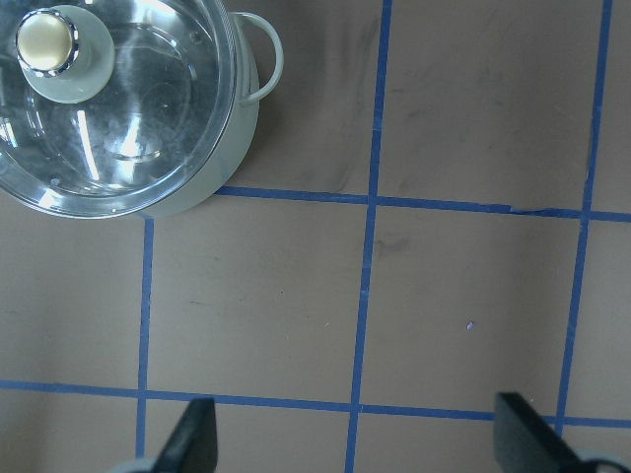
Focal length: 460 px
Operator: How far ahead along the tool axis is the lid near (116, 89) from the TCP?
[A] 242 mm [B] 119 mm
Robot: A
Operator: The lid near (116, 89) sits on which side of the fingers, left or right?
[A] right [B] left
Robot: B
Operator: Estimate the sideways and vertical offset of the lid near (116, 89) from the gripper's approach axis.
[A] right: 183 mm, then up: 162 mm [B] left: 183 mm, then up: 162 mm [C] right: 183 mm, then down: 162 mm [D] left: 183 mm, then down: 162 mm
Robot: B
